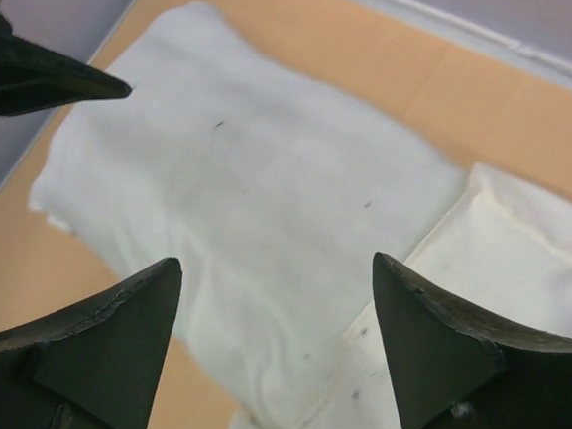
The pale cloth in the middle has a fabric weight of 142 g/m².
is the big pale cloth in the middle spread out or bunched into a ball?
spread out
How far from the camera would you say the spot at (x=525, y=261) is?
Roughly 26.6 cm
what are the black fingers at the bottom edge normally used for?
They are used for gripping and picking things up.
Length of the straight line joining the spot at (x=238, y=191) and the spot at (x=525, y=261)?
Roughly 22.4 cm
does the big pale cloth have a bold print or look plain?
It looks plain, with no bold print.
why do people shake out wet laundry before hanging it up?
Shaking it out loosens creases so it dries with fewer wrinkles.
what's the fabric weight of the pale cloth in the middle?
The fabric weight is 142 g/m².
